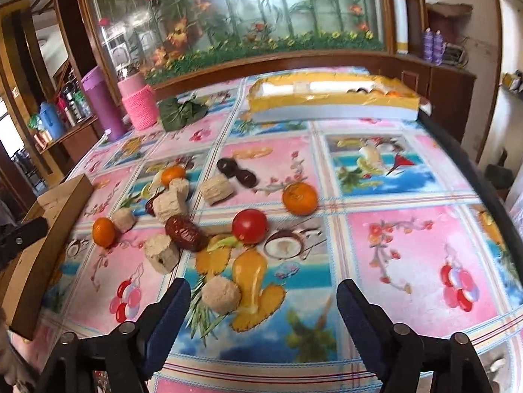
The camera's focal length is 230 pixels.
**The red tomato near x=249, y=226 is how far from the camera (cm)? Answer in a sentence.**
Along the camera's viewing axis, the red tomato near x=249, y=226 is 18.6 centimeters out.

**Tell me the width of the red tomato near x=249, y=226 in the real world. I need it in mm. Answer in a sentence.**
The breadth of the red tomato near x=249, y=226 is about 31 millimeters.

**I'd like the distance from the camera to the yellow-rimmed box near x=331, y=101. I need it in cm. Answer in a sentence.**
From the viewpoint of this photo, the yellow-rimmed box near x=331, y=101 is 31.0 centimeters away.

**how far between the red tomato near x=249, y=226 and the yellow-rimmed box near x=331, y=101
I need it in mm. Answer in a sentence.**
The direct distance between the red tomato near x=249, y=226 and the yellow-rimmed box near x=331, y=101 works out to 253 millimeters.

